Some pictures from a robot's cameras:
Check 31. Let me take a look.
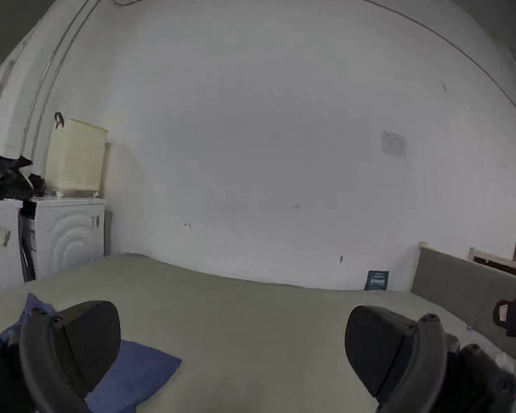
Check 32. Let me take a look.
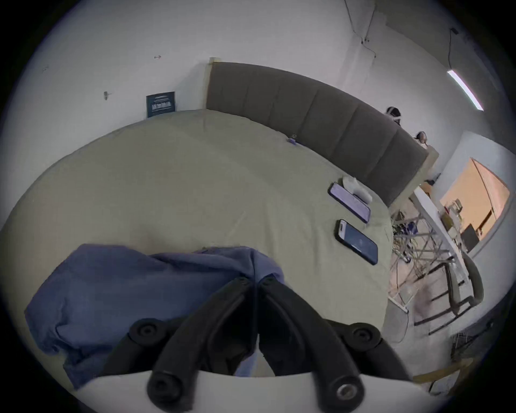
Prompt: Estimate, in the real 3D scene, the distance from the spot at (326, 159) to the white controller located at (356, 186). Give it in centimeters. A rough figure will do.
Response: 16

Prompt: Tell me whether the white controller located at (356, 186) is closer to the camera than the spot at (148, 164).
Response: no

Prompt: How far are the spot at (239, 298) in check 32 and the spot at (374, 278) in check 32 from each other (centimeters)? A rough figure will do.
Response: 36

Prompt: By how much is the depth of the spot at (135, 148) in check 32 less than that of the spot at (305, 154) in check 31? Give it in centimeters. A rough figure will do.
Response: 81

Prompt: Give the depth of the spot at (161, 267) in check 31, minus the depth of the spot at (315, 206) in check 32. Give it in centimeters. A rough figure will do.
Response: 71

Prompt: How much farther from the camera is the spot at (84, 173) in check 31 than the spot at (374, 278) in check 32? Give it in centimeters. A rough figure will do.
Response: 71

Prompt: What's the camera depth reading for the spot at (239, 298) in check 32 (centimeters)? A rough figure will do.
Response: 7

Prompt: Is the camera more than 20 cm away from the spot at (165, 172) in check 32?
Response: yes

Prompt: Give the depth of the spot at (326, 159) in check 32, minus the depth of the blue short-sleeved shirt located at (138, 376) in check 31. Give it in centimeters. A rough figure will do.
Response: 24

